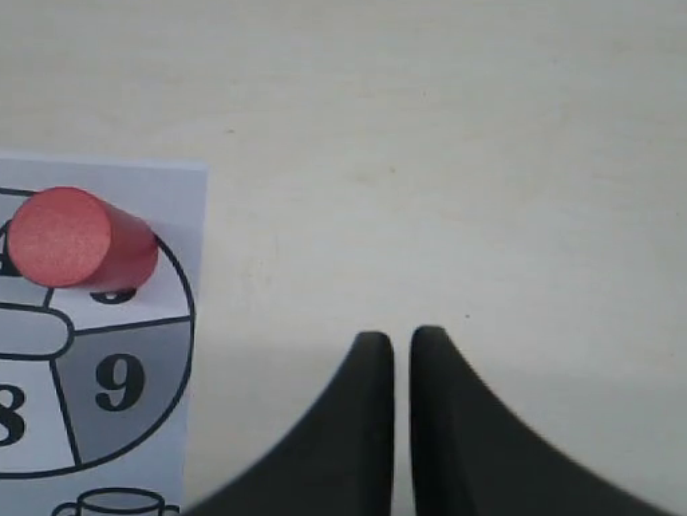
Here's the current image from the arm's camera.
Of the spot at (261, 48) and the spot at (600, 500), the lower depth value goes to the spot at (600, 500).
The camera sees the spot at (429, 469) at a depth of 9.3 cm.
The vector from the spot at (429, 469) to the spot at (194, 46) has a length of 24.5 cm.
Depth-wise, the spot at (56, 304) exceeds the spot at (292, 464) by 20.4 cm.
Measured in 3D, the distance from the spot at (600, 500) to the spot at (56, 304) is 25.8 cm.
